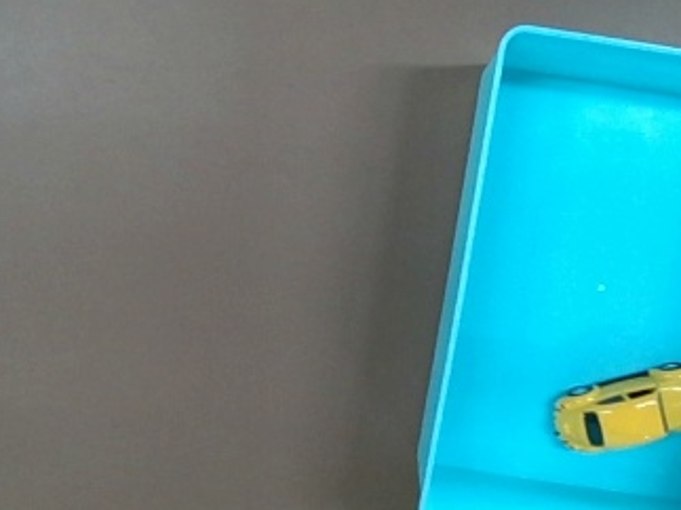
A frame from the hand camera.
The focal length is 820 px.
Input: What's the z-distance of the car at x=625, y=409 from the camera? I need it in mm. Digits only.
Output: 574
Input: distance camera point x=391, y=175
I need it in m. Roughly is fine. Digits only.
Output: 0.60
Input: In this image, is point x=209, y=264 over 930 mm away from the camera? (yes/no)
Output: No
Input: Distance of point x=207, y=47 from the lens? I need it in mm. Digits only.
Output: 586
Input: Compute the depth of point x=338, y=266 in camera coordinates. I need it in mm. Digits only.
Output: 603
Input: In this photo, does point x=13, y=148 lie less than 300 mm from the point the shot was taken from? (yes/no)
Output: No
